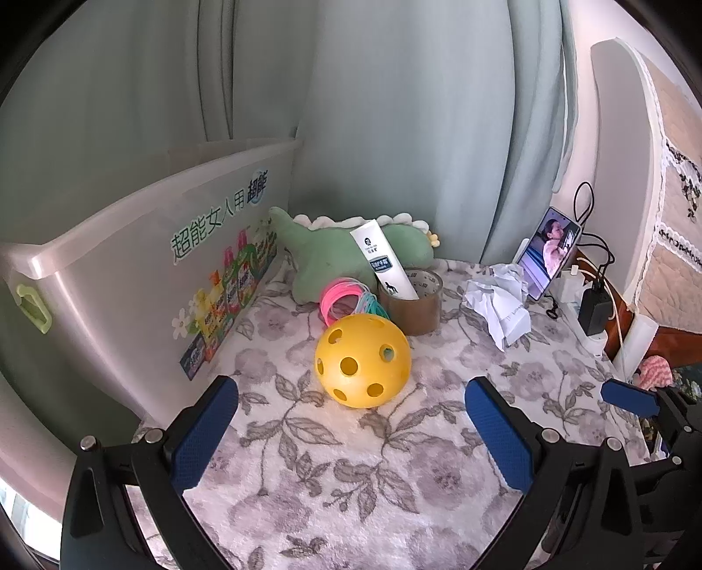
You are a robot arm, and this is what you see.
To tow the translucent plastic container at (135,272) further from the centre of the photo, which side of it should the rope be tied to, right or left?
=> left
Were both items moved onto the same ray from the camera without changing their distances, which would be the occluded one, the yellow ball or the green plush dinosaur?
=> the green plush dinosaur
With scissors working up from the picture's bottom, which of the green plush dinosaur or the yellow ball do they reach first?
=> the yellow ball
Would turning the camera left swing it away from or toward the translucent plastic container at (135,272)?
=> toward
